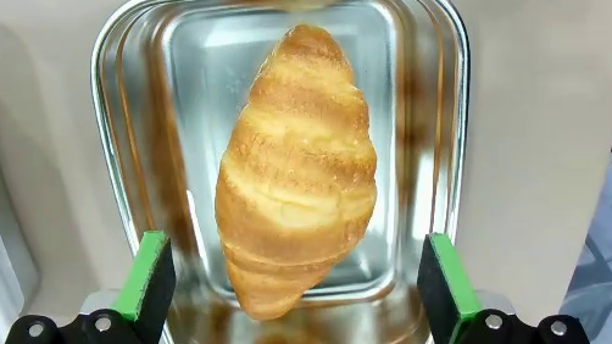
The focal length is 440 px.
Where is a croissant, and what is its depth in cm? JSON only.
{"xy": [298, 165], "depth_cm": 15.8}
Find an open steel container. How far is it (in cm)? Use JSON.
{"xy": [440, 183], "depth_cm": 16.6}
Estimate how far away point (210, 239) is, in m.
0.221
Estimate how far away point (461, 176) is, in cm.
15.6
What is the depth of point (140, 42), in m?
0.161
